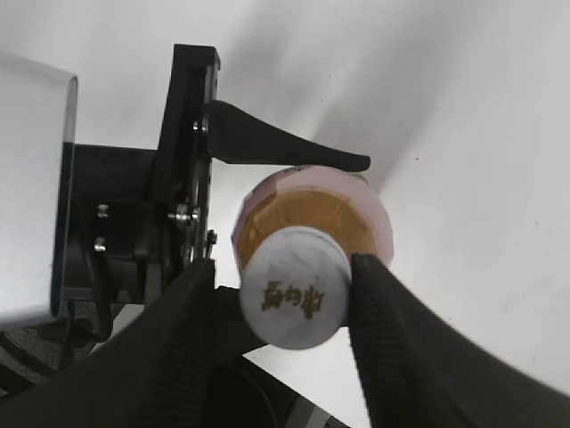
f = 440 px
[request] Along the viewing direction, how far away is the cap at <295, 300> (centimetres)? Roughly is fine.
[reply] Maybe 11 centimetres.
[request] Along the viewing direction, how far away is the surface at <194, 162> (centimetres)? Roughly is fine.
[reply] 18 centimetres, roughly.
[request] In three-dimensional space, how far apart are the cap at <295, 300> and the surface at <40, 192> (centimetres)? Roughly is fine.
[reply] My estimate is 7 centimetres.
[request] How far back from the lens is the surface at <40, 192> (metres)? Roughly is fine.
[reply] Maybe 0.11 metres.
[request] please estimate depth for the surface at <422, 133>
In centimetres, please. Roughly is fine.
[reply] 31 centimetres.
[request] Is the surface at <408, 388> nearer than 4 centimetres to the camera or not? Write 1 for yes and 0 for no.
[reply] 0
